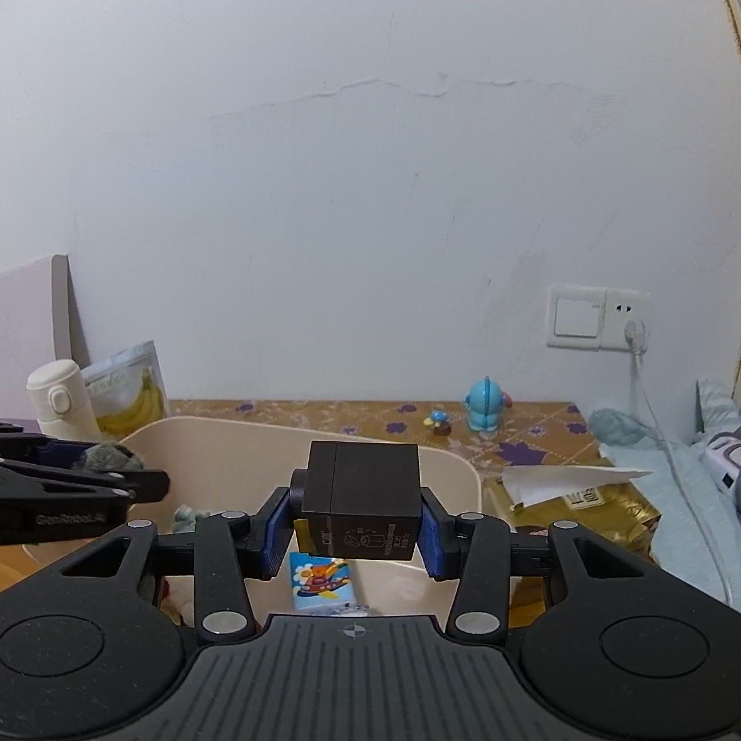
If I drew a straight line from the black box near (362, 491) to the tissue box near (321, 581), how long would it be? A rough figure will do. That's roughly 22 cm.
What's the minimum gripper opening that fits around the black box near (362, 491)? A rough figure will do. Looks like 3 cm.
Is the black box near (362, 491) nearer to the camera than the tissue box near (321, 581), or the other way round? The black box is nearer the lens.
